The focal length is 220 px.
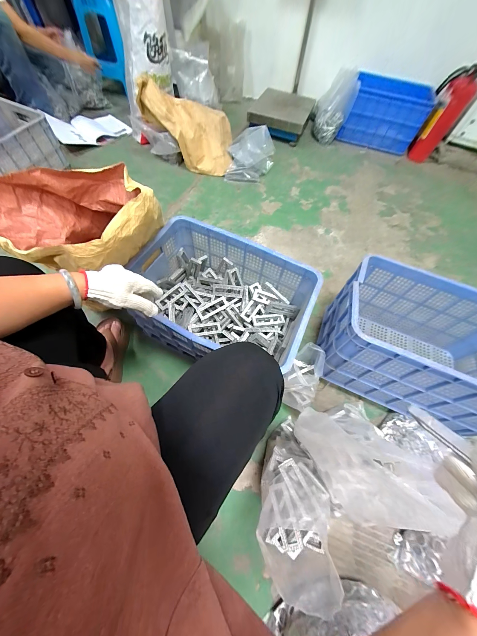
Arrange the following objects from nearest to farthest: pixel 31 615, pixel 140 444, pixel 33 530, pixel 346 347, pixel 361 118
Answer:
pixel 31 615, pixel 33 530, pixel 140 444, pixel 346 347, pixel 361 118

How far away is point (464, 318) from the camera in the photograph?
0.726m

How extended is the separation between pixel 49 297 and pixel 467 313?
1.103 metres

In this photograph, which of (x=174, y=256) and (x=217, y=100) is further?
(x=217, y=100)

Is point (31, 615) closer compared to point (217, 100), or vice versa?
point (31, 615)

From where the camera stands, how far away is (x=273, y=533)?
0.478 m

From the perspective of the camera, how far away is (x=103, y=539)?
131 mm

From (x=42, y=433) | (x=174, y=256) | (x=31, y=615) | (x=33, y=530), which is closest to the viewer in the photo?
(x=31, y=615)

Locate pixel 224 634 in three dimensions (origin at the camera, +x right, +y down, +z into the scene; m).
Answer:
(-0.010, 0.223, 0.153)

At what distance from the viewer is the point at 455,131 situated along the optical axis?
145.4 cm

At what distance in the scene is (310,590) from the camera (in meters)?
0.500

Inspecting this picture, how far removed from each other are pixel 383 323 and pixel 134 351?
3.181ft

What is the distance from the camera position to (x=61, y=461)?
0.489ft

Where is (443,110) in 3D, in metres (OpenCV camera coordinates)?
(1.277, -1.289, 1.351)

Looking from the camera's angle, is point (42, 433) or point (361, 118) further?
point (361, 118)

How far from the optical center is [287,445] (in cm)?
60.8

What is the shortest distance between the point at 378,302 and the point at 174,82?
6.575 ft

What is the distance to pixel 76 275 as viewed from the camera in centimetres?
36.1

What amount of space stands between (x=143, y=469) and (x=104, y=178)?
667 mm

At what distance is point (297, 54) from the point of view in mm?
1810

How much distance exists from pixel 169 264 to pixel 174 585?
2.482 ft

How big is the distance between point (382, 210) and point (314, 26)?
1.548 metres

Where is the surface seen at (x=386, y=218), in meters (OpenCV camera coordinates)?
(0.845, -0.570, 1.243)
